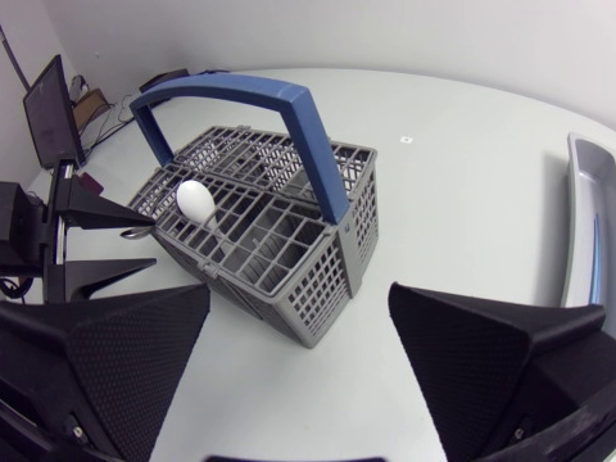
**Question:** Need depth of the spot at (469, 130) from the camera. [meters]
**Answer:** 0.400m

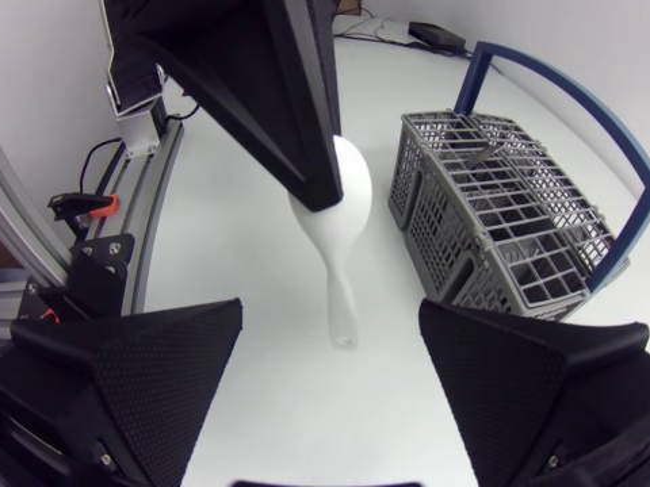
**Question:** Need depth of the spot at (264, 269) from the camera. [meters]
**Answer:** 0.306m

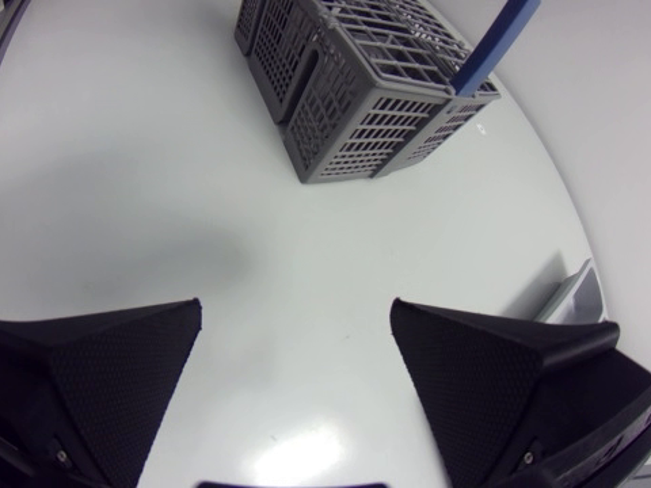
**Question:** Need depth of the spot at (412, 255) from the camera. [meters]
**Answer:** 0.262m

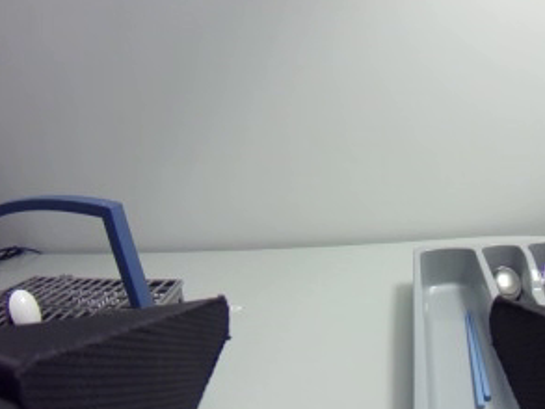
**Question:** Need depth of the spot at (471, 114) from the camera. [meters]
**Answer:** 0.698m

